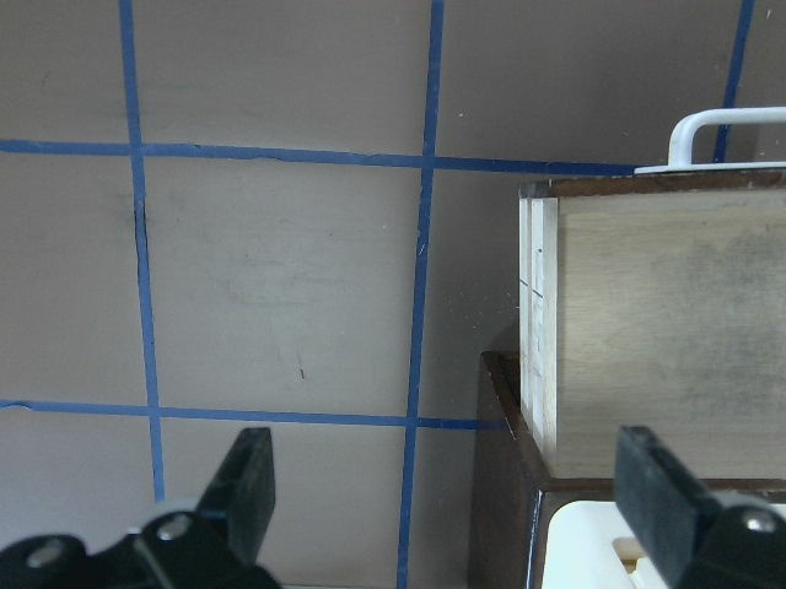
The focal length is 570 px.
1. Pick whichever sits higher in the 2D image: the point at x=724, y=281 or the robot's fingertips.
the point at x=724, y=281
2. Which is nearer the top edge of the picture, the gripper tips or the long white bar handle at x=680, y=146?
the long white bar handle at x=680, y=146
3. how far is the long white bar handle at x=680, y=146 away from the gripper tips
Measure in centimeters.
25.0
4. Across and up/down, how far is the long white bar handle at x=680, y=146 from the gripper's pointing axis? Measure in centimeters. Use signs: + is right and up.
[14.1, 8.5]
